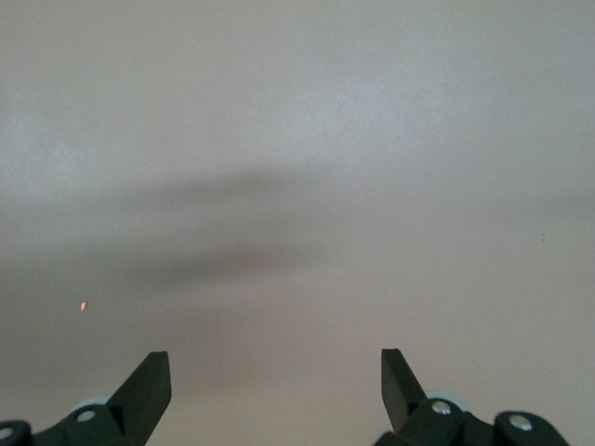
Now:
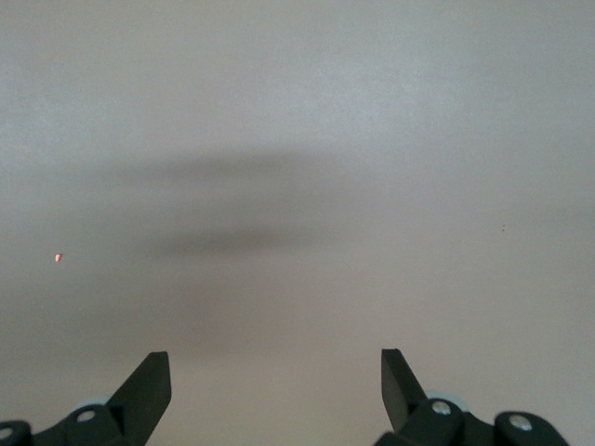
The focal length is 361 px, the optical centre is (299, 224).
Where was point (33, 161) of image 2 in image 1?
[54, 208]
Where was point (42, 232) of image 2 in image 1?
[65, 281]
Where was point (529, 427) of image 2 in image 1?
on the gripper
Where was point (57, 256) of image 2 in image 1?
[81, 305]
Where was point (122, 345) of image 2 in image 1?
hidden
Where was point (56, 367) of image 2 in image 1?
hidden
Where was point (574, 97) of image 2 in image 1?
out of view
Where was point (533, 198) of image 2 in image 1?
[571, 205]
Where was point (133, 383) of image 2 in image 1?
on the gripper
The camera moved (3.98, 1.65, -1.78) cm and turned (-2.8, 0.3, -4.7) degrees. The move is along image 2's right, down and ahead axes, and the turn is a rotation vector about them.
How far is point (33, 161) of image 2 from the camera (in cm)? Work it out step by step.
Same point in image 1: (54, 208)
Lens distortion: small
Without the rotation = (54, 208) rotated by (2.8, -0.3, 4.7) degrees = (53, 170)
Disparity in x = 53 - 33 = 20 px
Pixels from centre = 53 - 299 = -246 px
Depth = (focal length * move right - pixels from centre * move ahead) / disparity = (361 * 3.98 - (-246) * (-1.78)) / 20 = (1436.78 - 437.88) / 20 = 998.9 / 20 = 49.9 cm
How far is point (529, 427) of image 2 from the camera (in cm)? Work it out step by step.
Same point in image 1: it moves with the camera, so can't triangulate
Estimated depth ~ 9.2 cm
